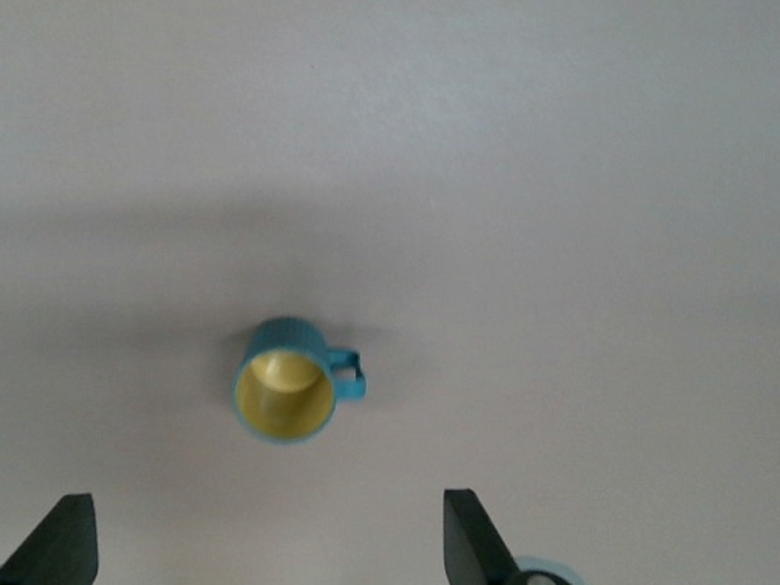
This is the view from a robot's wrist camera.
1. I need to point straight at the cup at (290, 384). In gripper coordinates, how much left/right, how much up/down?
3 mm to the left and 77 mm down.
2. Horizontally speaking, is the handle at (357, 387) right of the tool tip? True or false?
true
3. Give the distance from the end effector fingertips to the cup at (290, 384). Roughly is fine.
About 394 mm.
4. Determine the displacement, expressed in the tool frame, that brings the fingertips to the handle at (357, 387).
56 mm to the right, 65 mm down and 335 mm forward.
